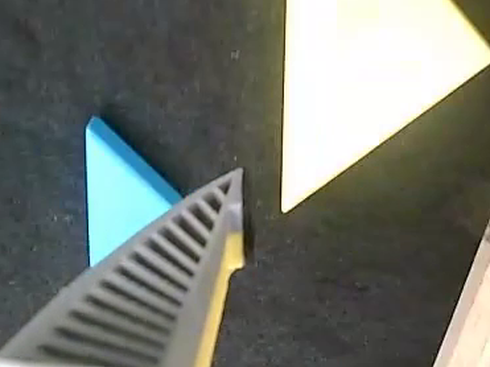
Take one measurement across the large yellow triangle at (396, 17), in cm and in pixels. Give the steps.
Actual span ≈ 4.0 cm
Edge pixels: (286, 15), (468, 19)
Span in pixels = √((468 - 286)² + (19 - 15)²) = 182 px
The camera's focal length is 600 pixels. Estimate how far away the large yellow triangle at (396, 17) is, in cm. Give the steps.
Depth = focal length × actual span / span in pixels = 600 × 4.0 / 182 = 13.2 cm
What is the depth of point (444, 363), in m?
0.192
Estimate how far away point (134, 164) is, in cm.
15.2
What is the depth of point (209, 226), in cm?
11.2
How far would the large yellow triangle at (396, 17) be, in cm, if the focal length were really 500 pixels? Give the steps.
Depth = focal length × actual span / span in pixels = 500 × 4.0 / 182 = 11.0 cm
